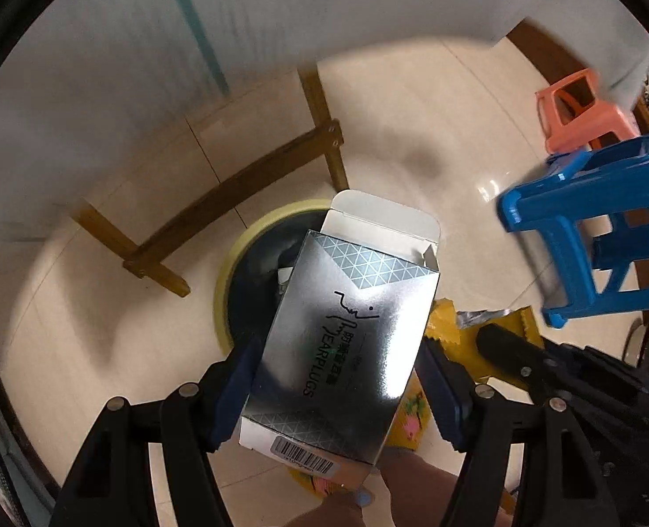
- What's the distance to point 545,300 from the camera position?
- Point 545,300 sits 54.2 centimetres from the camera.
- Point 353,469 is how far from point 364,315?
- The vector from point 364,315 to point 353,469 has a length of 6.2 centimetres.
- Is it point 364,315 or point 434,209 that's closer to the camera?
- When point 364,315 and point 434,209 are compared by distance to the camera, the closer is point 364,315.
